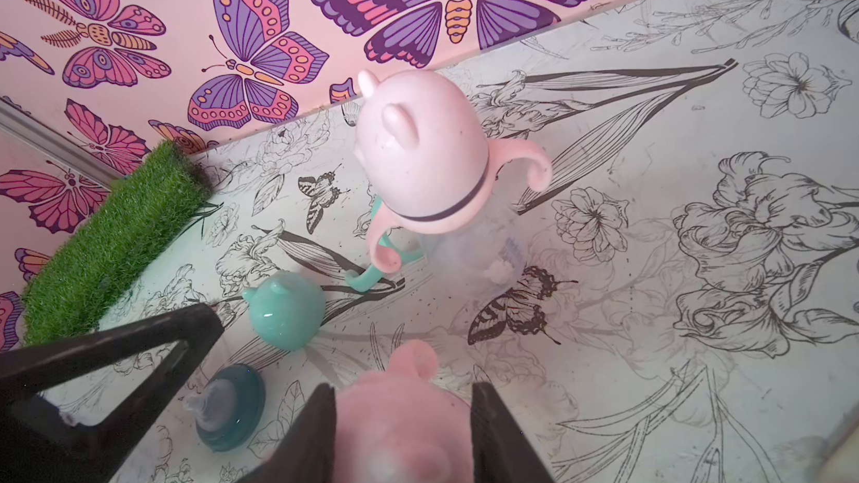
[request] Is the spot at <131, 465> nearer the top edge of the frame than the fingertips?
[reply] No.
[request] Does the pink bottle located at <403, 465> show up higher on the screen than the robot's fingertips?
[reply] No.
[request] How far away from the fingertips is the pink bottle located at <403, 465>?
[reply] It measures 0.5 inches.
